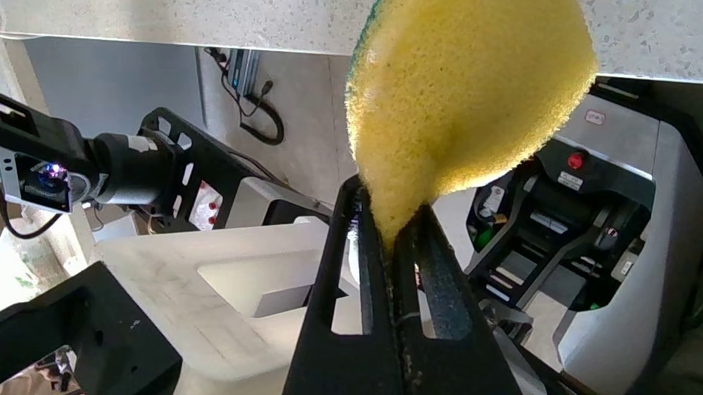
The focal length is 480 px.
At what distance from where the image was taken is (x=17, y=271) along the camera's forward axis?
143.8 cm

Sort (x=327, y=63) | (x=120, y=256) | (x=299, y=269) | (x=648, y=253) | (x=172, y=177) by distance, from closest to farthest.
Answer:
(x=120, y=256)
(x=299, y=269)
(x=172, y=177)
(x=648, y=253)
(x=327, y=63)

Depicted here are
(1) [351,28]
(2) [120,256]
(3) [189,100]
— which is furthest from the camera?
(3) [189,100]

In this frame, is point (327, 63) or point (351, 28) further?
point (327, 63)

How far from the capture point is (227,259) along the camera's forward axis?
0.337 metres

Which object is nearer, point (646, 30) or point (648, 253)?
point (646, 30)

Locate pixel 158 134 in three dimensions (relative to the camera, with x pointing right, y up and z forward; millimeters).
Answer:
(-248, 81, 611)

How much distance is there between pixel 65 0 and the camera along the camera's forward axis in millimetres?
667

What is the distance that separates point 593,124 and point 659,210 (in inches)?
6.94

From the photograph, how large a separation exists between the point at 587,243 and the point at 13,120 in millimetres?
929

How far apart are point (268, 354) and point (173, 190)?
1.286 ft

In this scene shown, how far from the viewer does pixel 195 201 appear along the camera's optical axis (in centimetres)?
58.9

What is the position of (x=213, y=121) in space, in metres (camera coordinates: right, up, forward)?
(-0.597, 0.330, 2.070)

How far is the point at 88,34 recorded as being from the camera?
0.657 m

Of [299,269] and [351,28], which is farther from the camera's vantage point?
[299,269]

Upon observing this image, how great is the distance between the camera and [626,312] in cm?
89.3

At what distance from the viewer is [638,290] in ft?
2.851

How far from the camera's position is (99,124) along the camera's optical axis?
1.639 meters

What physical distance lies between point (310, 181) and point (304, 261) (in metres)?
1.399

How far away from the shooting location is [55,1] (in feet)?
2.285

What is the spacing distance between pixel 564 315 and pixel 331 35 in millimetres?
961

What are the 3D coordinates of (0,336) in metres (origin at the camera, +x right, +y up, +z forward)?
(-0.181, -0.072, 0.239)

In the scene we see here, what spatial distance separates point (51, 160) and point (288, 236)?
0.851ft
